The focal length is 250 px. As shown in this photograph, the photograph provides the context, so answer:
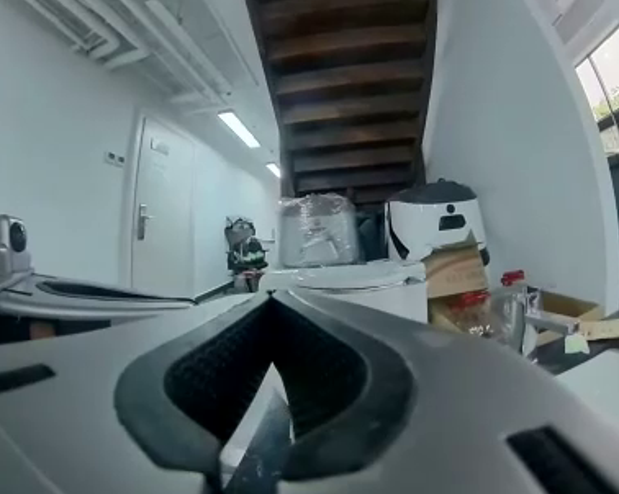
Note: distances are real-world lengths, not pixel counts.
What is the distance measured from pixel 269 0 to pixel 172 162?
6.669ft

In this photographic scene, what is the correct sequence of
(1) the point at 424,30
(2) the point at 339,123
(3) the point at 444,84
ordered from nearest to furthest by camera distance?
(1) the point at 424,30 < (3) the point at 444,84 < (2) the point at 339,123

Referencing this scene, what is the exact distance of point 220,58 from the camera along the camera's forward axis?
1.861 metres

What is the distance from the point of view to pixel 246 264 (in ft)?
12.548

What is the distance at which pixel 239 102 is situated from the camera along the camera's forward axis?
2782mm

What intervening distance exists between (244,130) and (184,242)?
1753mm

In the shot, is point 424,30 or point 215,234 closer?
point 424,30

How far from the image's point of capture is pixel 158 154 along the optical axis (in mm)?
2184

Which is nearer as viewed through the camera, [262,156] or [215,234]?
[215,234]

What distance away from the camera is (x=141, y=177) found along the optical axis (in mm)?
1991

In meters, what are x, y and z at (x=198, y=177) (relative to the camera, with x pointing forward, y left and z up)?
(3.040, 1.497, 0.901)

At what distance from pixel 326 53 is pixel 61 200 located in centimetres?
221.9

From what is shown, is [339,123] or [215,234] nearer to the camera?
[339,123]

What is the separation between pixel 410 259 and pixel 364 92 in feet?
4.565

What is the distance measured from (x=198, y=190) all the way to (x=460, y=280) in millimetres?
3056

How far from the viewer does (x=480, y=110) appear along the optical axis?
1260 mm

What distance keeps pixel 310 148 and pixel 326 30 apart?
1060 millimetres

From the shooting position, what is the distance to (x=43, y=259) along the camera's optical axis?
1.134 meters

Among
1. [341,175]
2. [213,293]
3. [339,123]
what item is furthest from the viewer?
[213,293]

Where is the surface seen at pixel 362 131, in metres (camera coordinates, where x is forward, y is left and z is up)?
(2.058, -0.507, 1.009)

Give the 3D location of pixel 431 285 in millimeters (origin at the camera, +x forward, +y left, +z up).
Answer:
(1169, -571, -196)

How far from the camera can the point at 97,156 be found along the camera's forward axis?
145.5 centimetres

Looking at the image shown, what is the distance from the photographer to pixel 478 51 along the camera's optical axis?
1056 millimetres
